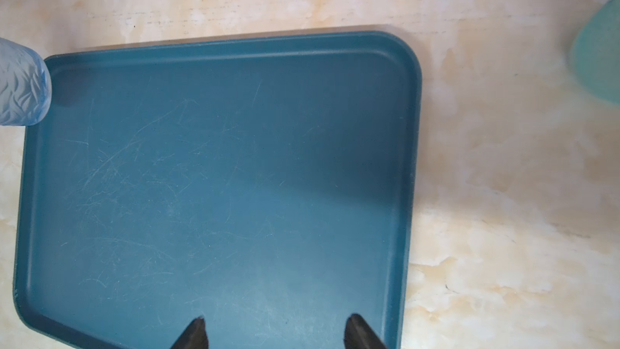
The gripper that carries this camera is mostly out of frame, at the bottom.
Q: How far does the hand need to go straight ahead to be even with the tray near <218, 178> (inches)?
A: The tray near <218, 178>: 5.3 inches.
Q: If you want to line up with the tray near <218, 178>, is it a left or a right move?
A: Easy: left.
